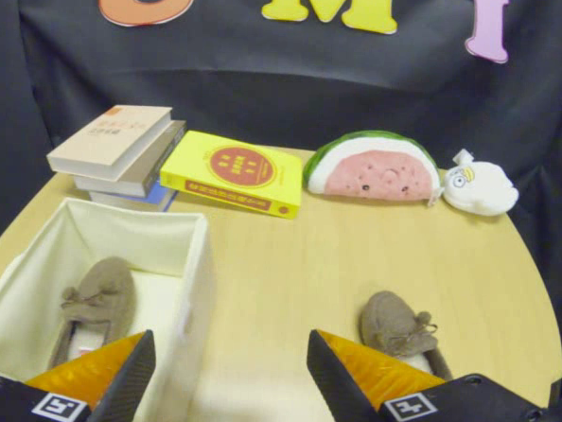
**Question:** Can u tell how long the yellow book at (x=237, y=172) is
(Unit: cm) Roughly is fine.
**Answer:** About 27cm, I think.

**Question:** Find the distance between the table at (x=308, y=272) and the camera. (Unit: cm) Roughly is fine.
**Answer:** 46cm from the camera.

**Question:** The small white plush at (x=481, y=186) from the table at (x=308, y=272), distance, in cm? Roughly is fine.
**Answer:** roughly 47cm

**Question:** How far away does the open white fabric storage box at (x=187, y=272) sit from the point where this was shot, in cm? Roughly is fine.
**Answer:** 27cm.

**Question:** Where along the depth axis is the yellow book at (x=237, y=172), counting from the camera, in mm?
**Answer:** The camera is 588mm from the yellow book at (x=237, y=172).

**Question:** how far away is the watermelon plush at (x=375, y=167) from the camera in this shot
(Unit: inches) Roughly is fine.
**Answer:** Close to 22in.

